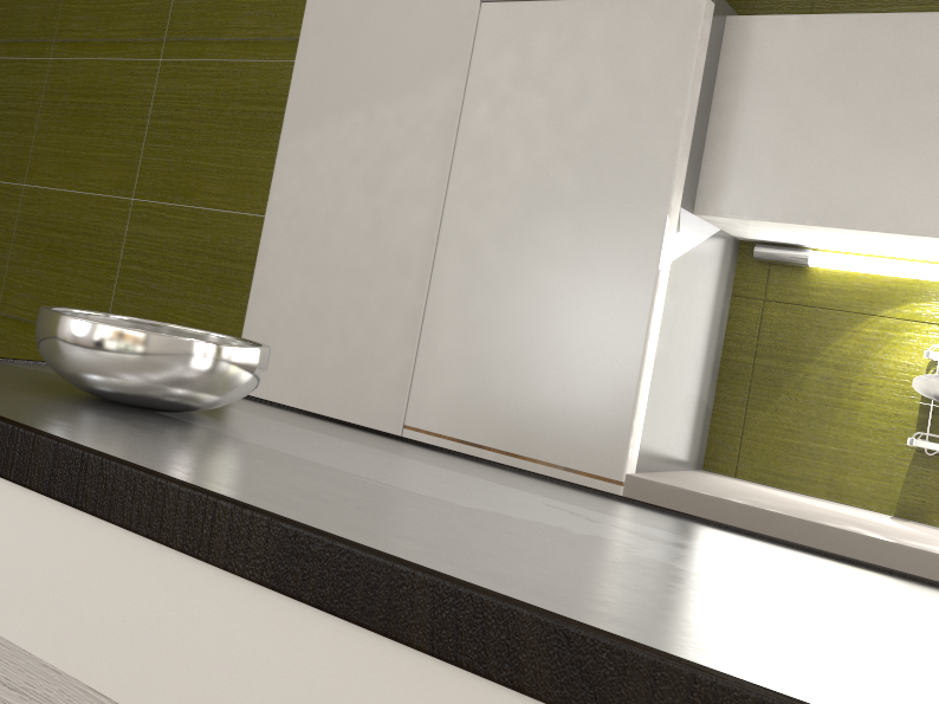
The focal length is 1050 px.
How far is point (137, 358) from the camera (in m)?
1.369
